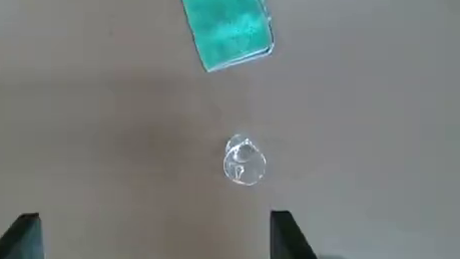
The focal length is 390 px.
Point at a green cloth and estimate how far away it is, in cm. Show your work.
Location: (224, 14)
Edges: (188, 25), (265, 2)
Apparent span = sqrt((265 - 188)^2 + (25 - 2)^2) = 80 px
Actual span: about 11.8 cm
Depth = focal length * actual span / apparent span = 390 * 11.8 / 80 = 57.5 cm
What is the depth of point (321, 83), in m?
0.589
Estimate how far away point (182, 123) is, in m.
0.621
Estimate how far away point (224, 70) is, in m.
0.601
